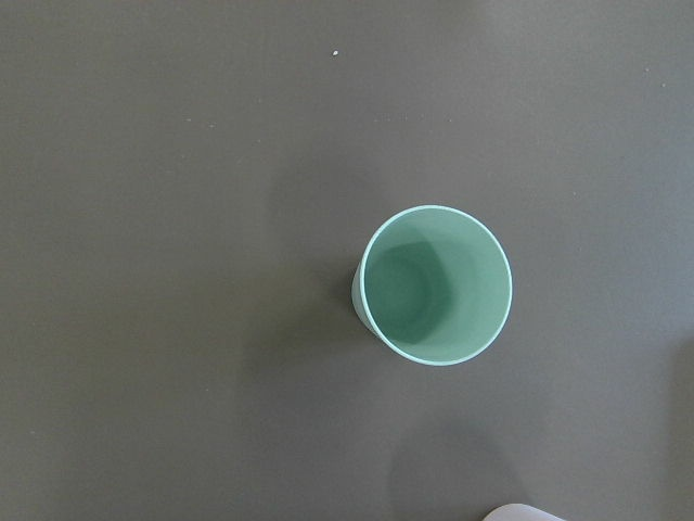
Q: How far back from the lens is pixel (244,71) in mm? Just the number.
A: 322
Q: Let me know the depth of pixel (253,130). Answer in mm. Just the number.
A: 318
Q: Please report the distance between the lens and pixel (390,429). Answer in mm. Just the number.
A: 311
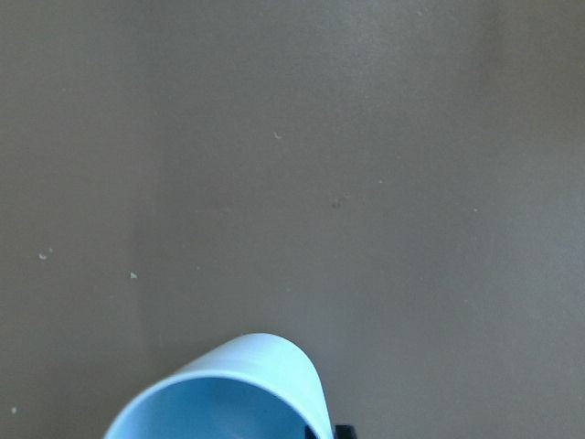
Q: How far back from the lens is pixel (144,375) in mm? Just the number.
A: 208
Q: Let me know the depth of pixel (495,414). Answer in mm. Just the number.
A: 204
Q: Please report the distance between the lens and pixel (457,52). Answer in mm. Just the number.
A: 207
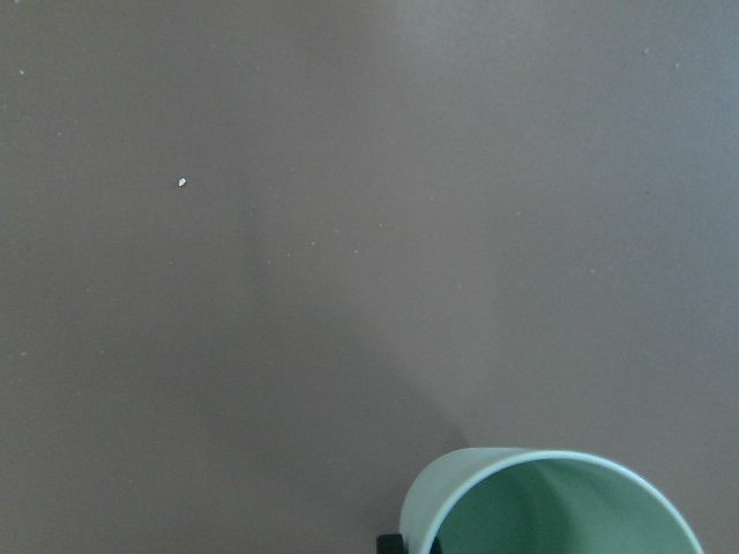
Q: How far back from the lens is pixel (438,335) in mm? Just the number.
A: 236
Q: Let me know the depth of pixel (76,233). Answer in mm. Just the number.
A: 226
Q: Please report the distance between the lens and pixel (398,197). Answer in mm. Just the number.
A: 243
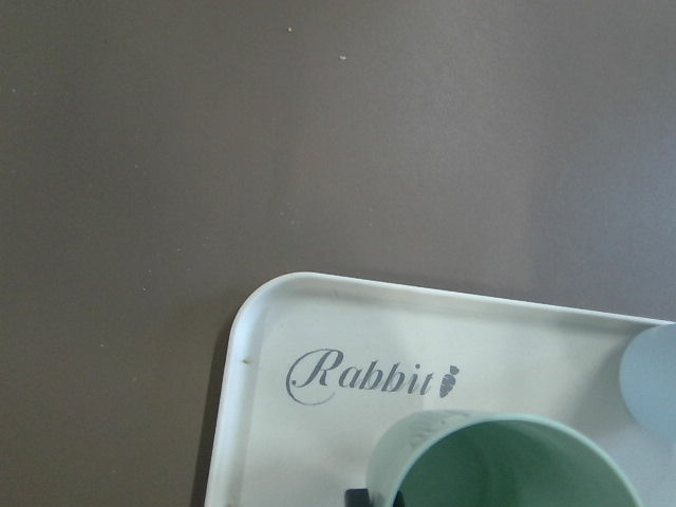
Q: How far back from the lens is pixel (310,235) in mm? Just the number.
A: 249
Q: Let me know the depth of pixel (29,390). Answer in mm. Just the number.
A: 216
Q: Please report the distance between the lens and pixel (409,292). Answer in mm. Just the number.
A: 248
